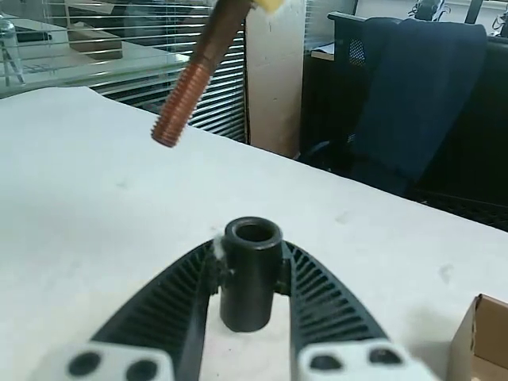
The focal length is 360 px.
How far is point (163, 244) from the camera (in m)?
0.334
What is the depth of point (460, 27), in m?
0.428
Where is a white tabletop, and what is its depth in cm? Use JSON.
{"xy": [88, 191], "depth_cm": 40.4}
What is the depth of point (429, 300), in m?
0.304
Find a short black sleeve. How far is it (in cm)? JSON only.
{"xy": [252, 278], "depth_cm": 11.7}
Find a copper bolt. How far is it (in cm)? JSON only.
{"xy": [194, 75], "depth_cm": 10.8}
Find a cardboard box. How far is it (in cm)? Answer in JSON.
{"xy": [482, 344], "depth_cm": 24.9}
